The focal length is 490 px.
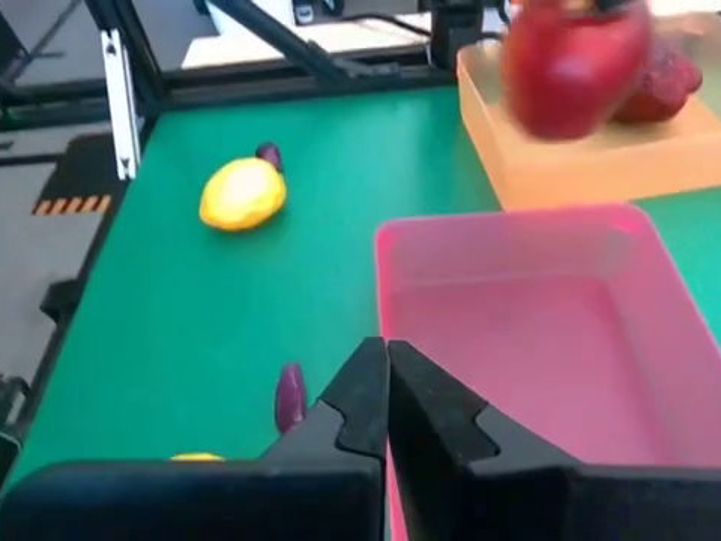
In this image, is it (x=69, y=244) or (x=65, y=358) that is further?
(x=69, y=244)

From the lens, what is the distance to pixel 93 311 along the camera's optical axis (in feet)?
1.322

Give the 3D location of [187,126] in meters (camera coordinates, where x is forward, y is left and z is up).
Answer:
(0.562, 0.203, 0.168)

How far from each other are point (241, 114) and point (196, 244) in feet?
0.664

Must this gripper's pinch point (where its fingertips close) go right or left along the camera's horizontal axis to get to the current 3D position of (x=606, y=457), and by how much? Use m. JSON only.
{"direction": "right", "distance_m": 0.145}

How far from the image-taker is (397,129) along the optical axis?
0.525 m

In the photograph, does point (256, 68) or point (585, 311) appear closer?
point (585, 311)

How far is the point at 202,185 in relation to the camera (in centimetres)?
49.4

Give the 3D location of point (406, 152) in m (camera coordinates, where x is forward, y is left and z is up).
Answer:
(0.500, -0.046, 0.120)

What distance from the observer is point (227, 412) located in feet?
1.112

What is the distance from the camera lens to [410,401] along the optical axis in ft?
0.262

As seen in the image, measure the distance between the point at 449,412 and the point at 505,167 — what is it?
0.357 metres

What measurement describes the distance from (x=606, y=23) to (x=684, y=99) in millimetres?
238

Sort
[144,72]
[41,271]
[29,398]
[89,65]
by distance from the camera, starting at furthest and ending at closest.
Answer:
[89,65] > [41,271] > [144,72] > [29,398]

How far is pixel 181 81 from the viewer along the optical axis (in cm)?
59.7

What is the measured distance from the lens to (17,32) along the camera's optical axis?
273.7cm

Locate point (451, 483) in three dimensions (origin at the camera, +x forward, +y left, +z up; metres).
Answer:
(0.063, -0.012, -0.028)

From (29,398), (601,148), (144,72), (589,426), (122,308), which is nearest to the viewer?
(589,426)

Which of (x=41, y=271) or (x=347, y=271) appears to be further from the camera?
(x=41, y=271)

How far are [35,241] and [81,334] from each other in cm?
165.6

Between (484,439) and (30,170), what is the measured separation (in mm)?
2439

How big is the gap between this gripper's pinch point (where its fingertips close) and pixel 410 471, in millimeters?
31

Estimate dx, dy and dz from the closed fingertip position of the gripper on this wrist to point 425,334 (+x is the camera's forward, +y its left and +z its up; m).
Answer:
(0.257, -0.042, -0.029)

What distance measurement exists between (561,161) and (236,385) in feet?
0.972

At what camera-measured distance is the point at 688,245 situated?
39.7 cm

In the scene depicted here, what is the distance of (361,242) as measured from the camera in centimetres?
42.9

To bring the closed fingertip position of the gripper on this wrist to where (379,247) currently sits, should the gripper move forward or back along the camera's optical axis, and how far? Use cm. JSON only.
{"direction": "forward", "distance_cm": 23.1}
